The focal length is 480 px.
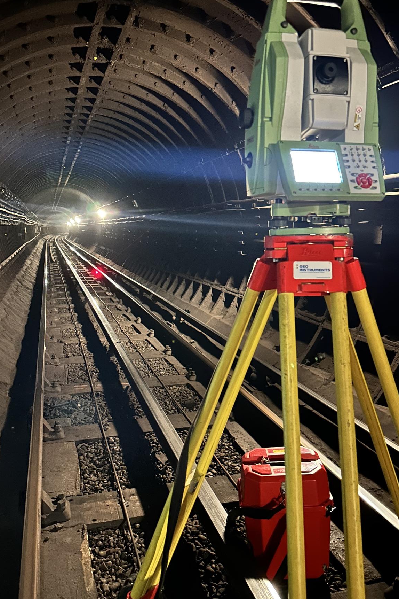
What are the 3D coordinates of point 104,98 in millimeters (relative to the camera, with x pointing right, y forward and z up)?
(-2415, 12232, 5136)

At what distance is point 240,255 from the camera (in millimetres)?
11015

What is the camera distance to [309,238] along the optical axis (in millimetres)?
2062

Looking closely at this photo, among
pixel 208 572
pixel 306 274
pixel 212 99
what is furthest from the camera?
pixel 212 99

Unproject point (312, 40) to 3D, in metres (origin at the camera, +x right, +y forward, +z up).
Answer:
(0.50, 2.12, 1.14)

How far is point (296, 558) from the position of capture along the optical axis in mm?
1874

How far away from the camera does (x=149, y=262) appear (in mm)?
19790

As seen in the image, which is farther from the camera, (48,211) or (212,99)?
(48,211)

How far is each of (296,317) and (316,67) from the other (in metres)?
6.42

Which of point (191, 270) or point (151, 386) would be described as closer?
point (151, 386)

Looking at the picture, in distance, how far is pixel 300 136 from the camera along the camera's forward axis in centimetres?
221

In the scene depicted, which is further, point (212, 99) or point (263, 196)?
point (212, 99)

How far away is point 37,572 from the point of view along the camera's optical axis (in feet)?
10.3

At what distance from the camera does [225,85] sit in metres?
9.10

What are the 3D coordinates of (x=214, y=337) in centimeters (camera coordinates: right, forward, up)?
(30, 984, -76)

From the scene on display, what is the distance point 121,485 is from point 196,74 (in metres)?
7.69

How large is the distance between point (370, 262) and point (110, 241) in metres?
26.6

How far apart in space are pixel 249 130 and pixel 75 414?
5005 mm

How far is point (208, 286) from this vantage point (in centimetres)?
1266

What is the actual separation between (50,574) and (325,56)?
12.1 ft

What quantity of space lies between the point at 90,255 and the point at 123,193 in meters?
13.4

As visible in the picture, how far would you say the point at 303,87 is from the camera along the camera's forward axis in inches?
85.1

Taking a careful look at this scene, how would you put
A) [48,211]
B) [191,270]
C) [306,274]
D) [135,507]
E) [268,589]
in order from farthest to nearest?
1. [48,211]
2. [191,270]
3. [135,507]
4. [268,589]
5. [306,274]
